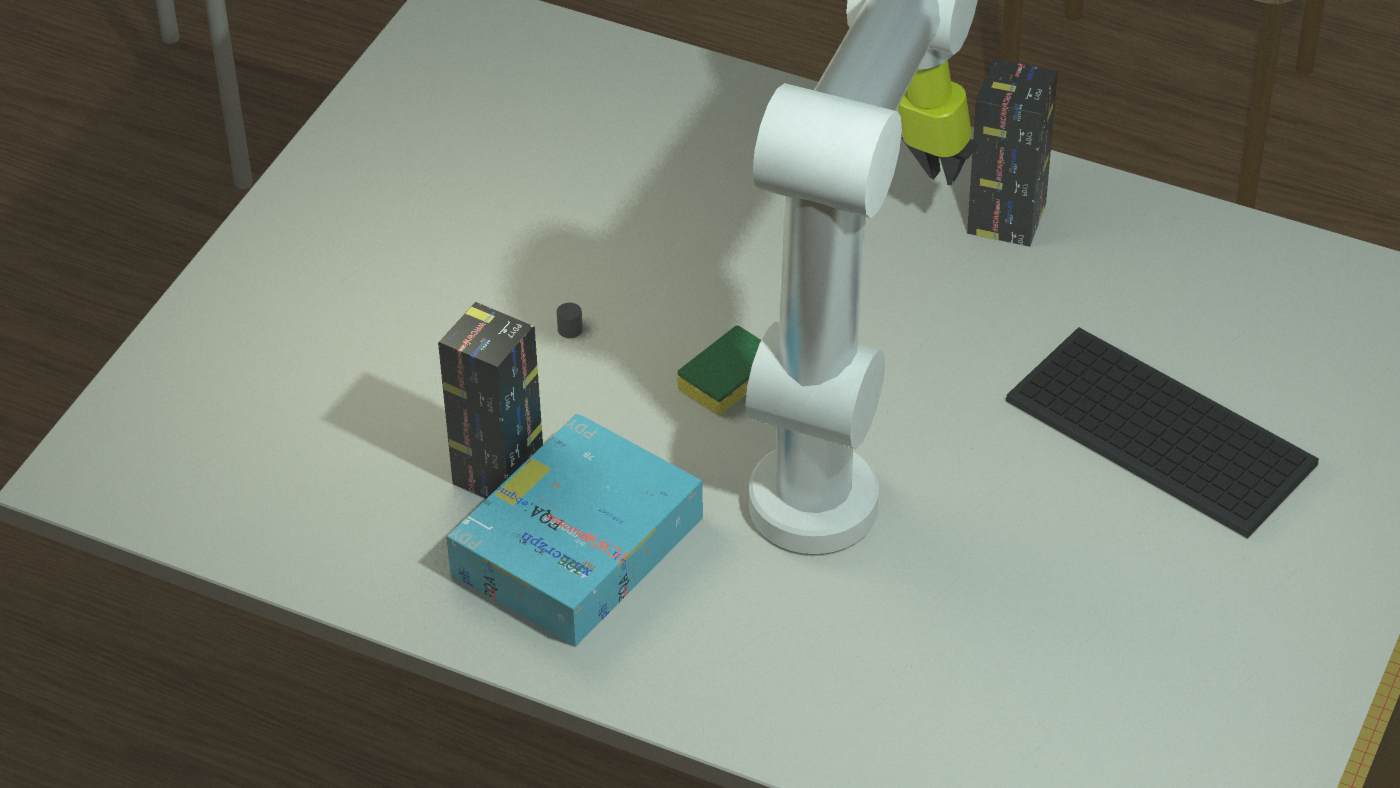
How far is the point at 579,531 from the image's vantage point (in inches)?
123.96

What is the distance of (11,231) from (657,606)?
78.71 inches

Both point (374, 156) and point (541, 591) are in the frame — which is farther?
point (374, 156)

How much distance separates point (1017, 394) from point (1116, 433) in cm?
11.4

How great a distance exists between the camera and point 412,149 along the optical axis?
363.1 centimetres

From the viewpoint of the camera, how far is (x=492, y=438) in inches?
125.22

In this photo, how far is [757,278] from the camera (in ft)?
11.408

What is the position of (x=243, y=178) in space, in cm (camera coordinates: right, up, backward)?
(-69.8, 32.9, -486.9)

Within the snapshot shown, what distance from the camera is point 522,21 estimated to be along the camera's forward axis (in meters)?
3.787

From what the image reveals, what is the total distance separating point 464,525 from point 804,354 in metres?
0.391

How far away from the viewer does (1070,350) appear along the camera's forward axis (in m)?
3.371

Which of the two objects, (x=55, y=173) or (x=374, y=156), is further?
(x=55, y=173)

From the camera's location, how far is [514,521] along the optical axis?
3.159 metres

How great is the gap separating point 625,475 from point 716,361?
21.3 cm

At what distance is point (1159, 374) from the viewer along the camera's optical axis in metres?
3.349

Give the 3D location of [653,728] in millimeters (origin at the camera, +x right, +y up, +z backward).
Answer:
(-45, -320, -3050)

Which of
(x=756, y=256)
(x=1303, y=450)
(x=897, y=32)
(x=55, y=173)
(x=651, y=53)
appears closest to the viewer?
(x=897, y=32)

